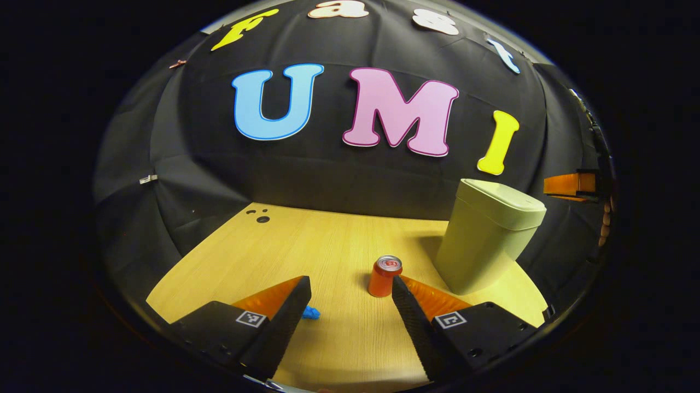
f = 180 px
### the depth at the spot at (417, 257)?
1) 106.9 centimeters 2) 22.6 centimeters 3) 49.2 centimeters
3) 49.2 centimeters

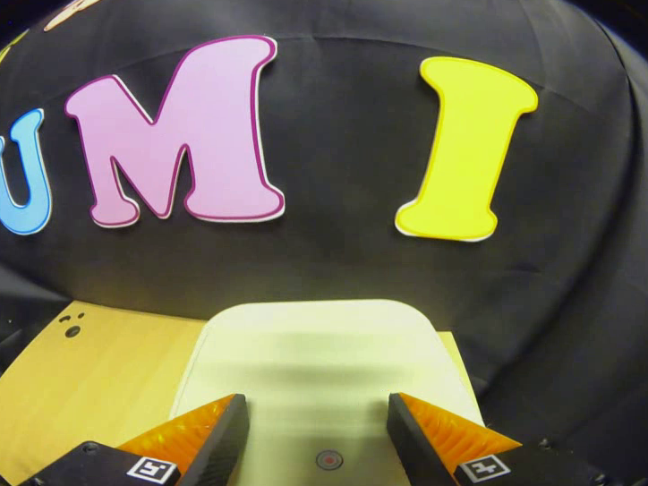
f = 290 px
### the depth at the spot at (454, 92)?
1) 59.8 centimeters 2) 27.3 centimeters 3) 12.4 centimeters
2) 27.3 centimeters

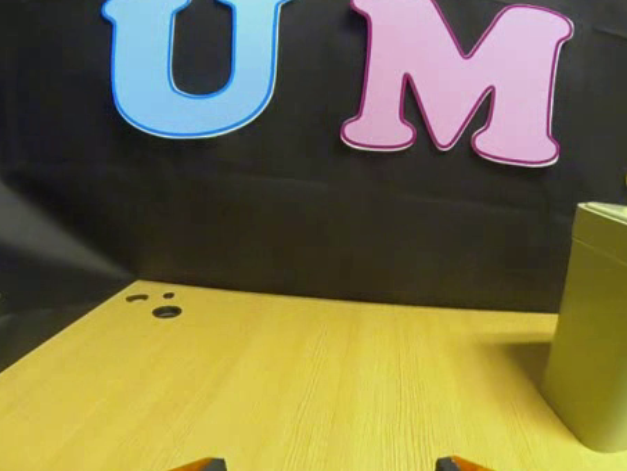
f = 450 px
### the depth at the spot at (469, 402)?
1) 26.3 centimeters 2) 13.7 centimeters 3) 50.5 centimeters 4) 96.9 centimeters
3) 50.5 centimeters

